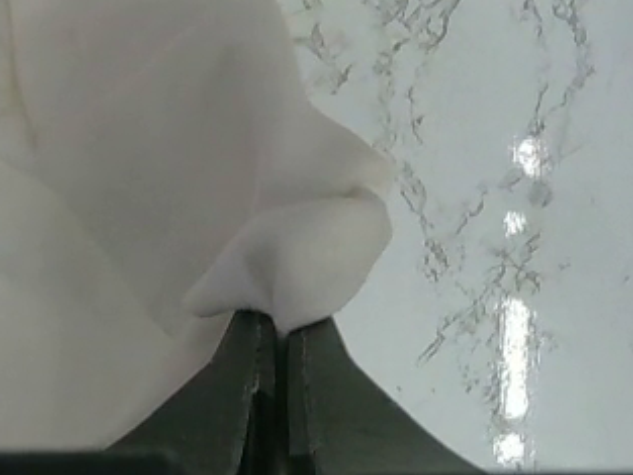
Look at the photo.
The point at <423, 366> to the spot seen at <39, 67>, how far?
Around 20.7 cm.
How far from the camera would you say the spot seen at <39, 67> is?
Around 27.9 cm.
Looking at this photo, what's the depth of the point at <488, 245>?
Around 36.6 cm.
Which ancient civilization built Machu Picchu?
Machu Picchu was built by the Inca civilization in the 15th century.
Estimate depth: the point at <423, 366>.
Around 36.2 cm.
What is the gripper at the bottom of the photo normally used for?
Grasping and moving objects
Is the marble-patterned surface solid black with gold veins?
No, the marble-patterned surface is white with grey veins.
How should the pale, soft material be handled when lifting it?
Pinch a fold firmly and lift it slowly so it doesn't slip or snag.
